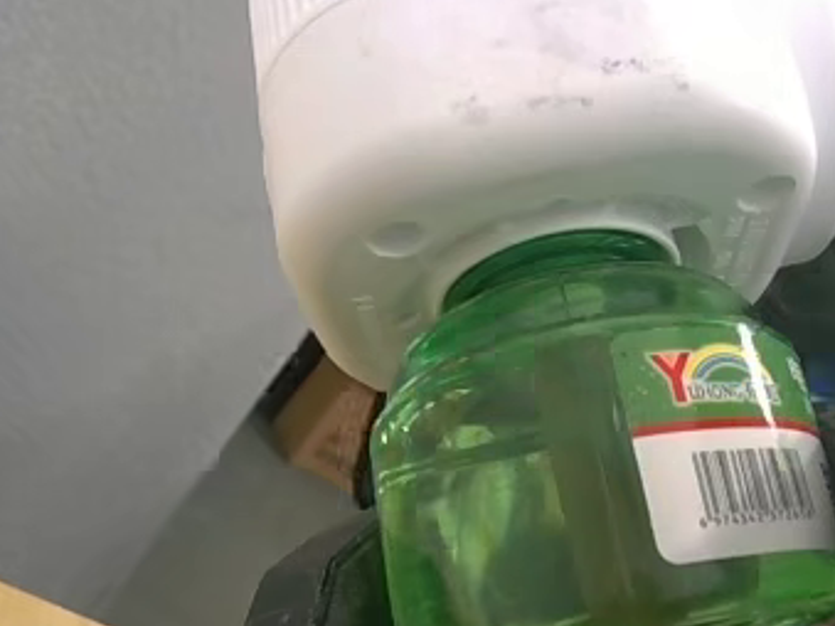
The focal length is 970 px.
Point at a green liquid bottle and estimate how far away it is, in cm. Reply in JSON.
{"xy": [602, 486], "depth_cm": 7.7}
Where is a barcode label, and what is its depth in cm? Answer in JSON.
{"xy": [727, 491], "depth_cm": 7.8}
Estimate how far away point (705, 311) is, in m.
0.084
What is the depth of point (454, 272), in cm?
9.3
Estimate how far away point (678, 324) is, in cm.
8.1
